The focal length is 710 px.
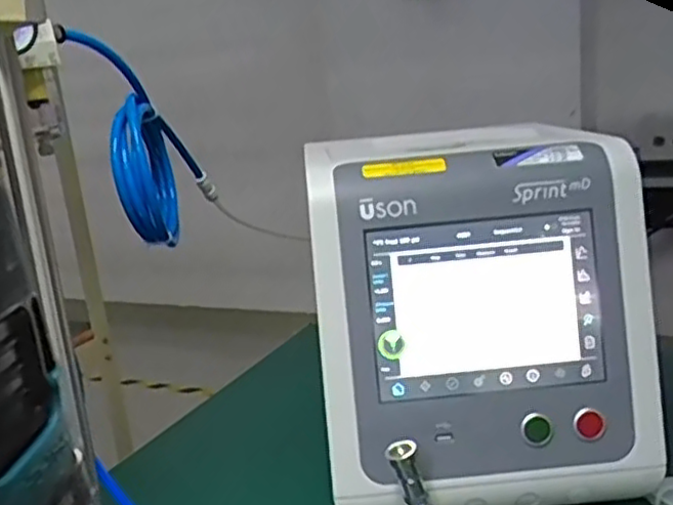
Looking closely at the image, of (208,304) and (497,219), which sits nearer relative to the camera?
(497,219)

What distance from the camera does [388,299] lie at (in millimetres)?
531

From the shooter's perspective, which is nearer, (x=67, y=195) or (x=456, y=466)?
(x=456, y=466)

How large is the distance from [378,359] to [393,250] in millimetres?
83

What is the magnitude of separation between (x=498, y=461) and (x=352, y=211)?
0.22 metres

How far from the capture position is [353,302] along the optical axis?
535 mm

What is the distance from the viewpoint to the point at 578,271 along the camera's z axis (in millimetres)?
532

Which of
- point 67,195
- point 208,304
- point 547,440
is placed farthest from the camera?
point 208,304

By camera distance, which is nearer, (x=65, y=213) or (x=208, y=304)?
(x=65, y=213)

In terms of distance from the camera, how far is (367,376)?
533mm

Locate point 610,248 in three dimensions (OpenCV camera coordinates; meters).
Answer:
(0.209, -0.003, 0.541)

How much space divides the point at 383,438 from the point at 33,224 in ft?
0.98

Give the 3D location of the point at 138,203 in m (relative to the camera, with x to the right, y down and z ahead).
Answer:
(-0.163, -0.041, 0.581)

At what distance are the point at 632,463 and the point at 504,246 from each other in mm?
186

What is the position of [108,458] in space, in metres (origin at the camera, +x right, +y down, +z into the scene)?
(-0.431, 0.389, 1.323)

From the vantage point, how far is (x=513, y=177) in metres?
0.54

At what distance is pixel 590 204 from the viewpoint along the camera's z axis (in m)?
0.53

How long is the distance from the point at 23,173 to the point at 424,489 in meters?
0.35

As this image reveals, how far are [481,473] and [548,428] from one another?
0.197ft

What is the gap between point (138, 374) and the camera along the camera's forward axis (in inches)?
104.19

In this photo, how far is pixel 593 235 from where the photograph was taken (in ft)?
1.75

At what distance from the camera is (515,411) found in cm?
53.0

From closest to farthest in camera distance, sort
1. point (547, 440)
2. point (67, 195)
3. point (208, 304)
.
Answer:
1. point (547, 440)
2. point (67, 195)
3. point (208, 304)
